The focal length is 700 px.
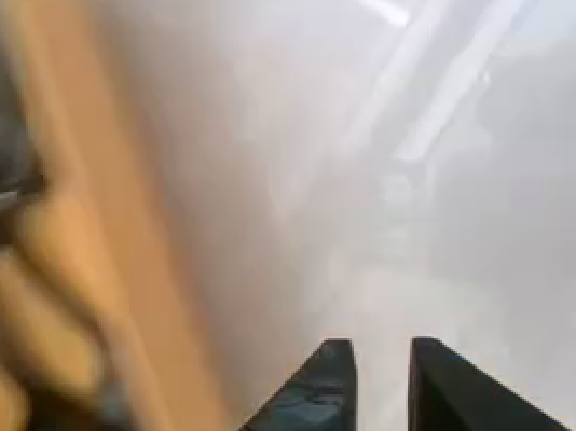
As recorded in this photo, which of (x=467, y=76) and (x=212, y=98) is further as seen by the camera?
(x=212, y=98)

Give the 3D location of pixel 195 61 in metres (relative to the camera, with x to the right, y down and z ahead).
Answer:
(-0.025, -0.041, 0.191)

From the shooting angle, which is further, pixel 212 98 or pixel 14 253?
pixel 14 253

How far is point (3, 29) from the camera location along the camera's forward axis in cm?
19.3

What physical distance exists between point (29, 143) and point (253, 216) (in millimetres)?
66

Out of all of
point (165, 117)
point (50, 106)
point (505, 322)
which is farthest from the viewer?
point (165, 117)

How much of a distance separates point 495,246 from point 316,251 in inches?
1.83

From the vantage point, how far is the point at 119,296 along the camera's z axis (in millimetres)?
158

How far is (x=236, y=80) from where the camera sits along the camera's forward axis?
18.9 centimetres

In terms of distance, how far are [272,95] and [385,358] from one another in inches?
2.99

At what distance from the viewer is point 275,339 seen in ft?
0.641

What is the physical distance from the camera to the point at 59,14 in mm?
175

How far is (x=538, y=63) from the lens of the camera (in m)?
0.164

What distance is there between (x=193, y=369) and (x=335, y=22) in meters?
0.096

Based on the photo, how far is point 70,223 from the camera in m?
0.210

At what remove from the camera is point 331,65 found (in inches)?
7.08

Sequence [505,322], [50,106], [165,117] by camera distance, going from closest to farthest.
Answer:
[50,106] < [505,322] < [165,117]

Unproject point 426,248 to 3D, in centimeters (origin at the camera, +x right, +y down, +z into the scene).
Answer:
(3.6, 0.9, 17.9)

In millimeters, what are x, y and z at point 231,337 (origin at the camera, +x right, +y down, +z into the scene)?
(-16, 35, 199)

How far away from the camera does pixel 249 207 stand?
0.631 ft

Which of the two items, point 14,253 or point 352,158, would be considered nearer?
point 352,158

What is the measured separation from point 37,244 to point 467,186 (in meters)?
0.128

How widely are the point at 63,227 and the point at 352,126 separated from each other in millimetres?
93
